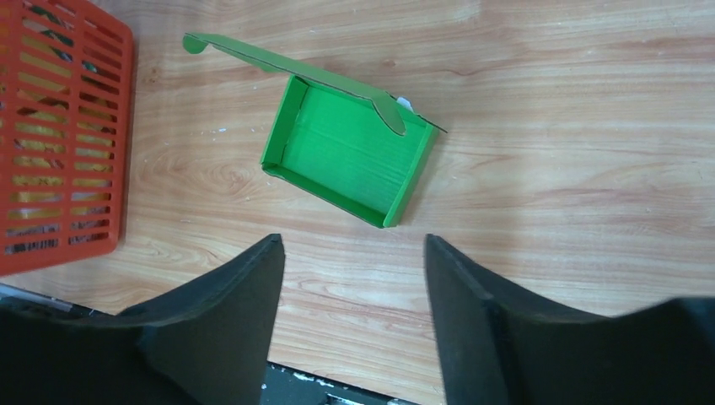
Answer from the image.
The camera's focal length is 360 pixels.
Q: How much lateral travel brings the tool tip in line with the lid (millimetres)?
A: 3 mm to the left.
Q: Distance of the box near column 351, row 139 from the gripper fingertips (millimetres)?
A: 163 mm.
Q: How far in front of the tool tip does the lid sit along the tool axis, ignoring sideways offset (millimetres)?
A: 77 mm.
